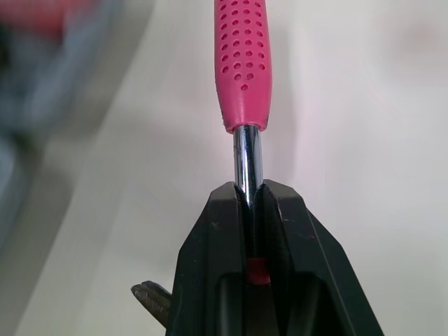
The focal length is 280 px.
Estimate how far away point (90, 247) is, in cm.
10.8
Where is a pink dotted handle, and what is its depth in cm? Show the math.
Position in the image: (243, 73)
Edges: (215, 66), (270, 63)
Size in the image = sqrt((270 - 215)**2 + (66 - 63)**2) = 55 px
True size ~ 2.2 cm
Distance = focal length * true size / size in the image = 280 * 2.2 / 55 = 11.2 cm
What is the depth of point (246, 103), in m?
0.102
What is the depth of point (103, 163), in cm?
11.8
